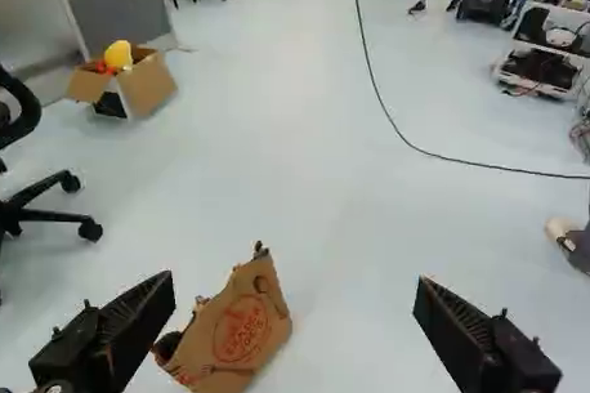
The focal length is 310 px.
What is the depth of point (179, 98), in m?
2.168
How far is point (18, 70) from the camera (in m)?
1.814
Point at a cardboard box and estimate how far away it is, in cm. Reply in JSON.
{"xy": [238, 329], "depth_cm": 81.2}
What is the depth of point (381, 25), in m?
3.738
